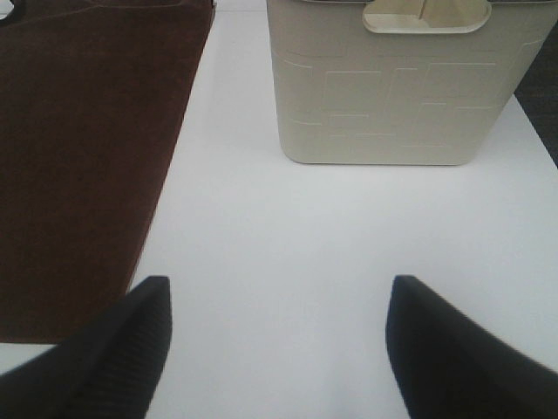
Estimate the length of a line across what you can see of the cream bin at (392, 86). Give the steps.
Real size ≈ 21.0 cm
Opposite edges: (274, 82), (519, 82)
Size in pixels = 519 - 274 = 245 px
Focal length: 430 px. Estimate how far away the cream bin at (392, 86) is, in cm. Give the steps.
Depth = focal length * real size / size in pixels = 430 * 21.0 / 245 = 36.9 cm
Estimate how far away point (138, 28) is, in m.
0.631
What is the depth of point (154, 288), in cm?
10.6
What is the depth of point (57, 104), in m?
0.529
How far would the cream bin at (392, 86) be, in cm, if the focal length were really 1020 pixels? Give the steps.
Depth = focal length * real size / size in pixels = 1020 * 21.0 / 245 = 87.4 cm
